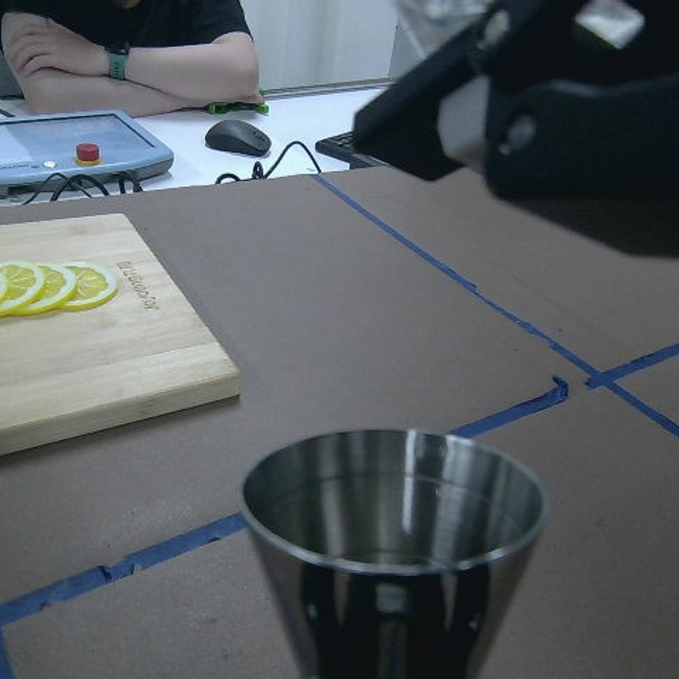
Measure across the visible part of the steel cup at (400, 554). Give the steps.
Real span ≈ 4.6 cm
Edges: (258, 554), (528, 554)
Span in the image = 528 - 258 = 270 px
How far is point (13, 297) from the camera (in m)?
0.409
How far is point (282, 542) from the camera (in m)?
0.109
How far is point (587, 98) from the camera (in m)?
0.099
